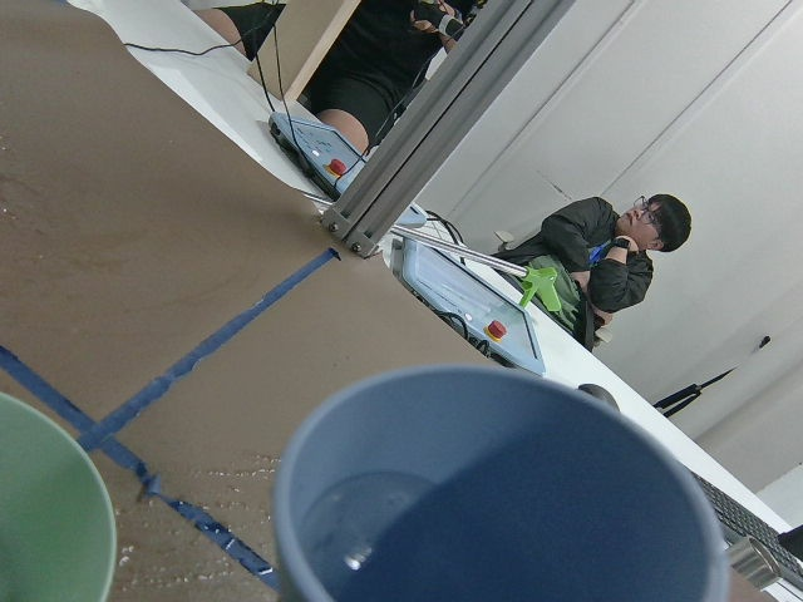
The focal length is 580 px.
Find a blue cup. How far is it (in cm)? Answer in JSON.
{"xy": [436, 482], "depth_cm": 17.2}
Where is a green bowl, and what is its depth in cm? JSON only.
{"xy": [57, 514], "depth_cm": 21.4}
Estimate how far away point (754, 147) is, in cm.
226.4
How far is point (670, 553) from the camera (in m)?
0.14
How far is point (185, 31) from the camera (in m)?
1.16
